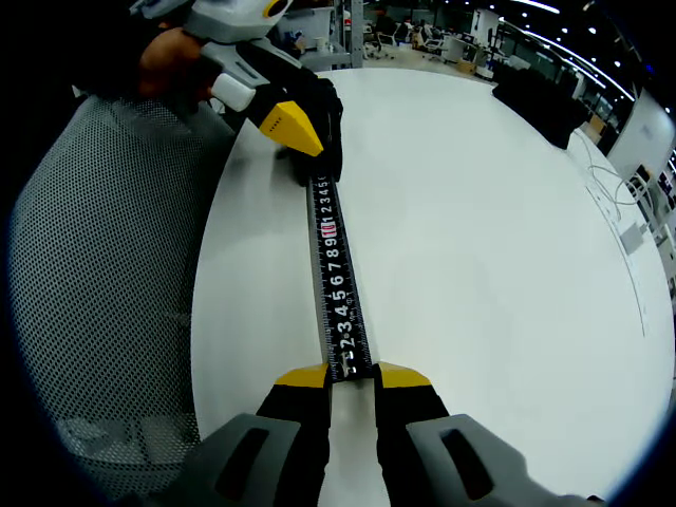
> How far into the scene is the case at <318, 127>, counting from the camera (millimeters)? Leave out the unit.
152
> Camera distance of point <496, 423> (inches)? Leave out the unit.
3.8
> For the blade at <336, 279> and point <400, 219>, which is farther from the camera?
point <400, 219>
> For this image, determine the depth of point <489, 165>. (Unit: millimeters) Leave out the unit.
210
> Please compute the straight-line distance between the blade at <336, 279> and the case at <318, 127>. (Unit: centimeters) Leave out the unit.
11.6
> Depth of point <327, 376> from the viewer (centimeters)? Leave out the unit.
9.4
